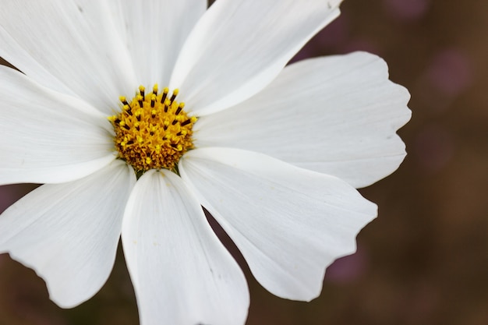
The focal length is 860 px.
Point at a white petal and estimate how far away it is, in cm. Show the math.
Location: (320, 119)
Opposite edges: (196, 124), (409, 114)
Apparent span = sqrt((409 - 196)^2 + (124 - 114)^2) = 213 px
Actual span: about 3.4 cm
Depth = focal length * actual span / apparent span = 860 * 3.4 / 213 = 13.7 cm
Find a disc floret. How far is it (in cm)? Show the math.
Location: (152, 130)
Opposite edges: (142, 171), (164, 88)
Apparent span = sqrt((164 - 142)^2 + (171 - 88)^2) = 86 px
Actual span: about 1.3 cm
Depth = focal length * actual span / apparent span = 860 * 1.3 / 86 = 13.0 cm
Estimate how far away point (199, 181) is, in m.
0.132
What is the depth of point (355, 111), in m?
0.135
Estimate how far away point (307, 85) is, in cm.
13.7
